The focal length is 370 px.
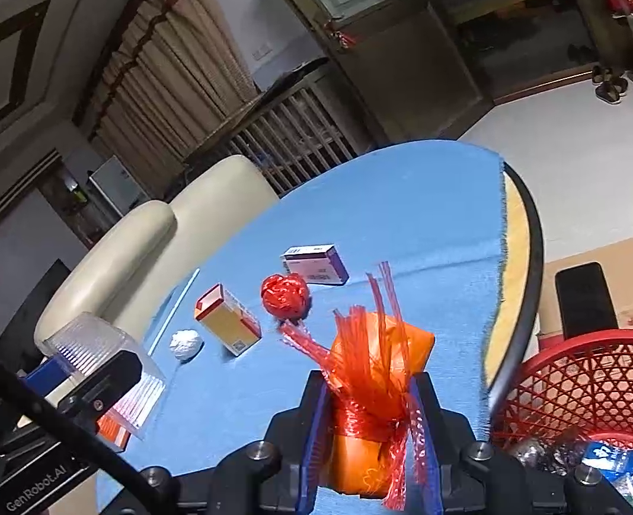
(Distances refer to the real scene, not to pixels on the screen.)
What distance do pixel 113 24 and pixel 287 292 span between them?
3987 millimetres

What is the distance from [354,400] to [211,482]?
6.6 centimetres

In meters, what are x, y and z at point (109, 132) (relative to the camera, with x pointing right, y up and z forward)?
(-2.659, 1.597, 3.898)

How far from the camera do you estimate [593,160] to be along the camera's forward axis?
1183 mm

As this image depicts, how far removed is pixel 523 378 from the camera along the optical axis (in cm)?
25.1

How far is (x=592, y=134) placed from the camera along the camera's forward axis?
131.4cm

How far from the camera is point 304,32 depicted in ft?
7.974

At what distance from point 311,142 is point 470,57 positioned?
4.179 ft

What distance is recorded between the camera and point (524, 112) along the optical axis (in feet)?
6.233

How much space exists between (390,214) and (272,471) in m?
0.464

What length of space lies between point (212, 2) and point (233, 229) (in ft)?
8.241

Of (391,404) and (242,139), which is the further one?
(242,139)

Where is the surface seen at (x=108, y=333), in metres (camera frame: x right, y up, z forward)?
(-0.131, -0.044, 0.196)

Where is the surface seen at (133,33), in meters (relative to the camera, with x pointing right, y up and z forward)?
(-1.881, 2.211, 2.773)

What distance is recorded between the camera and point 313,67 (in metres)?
2.107

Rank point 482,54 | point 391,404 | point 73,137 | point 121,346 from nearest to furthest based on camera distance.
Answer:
1. point 391,404
2. point 121,346
3. point 482,54
4. point 73,137

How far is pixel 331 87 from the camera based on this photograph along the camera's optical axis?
2.111m

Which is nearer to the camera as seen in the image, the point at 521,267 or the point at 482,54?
the point at 521,267

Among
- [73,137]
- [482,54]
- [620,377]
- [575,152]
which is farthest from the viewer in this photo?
[73,137]

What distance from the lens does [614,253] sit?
15.48 inches

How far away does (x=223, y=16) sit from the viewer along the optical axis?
8.264ft

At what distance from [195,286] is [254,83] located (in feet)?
8.545
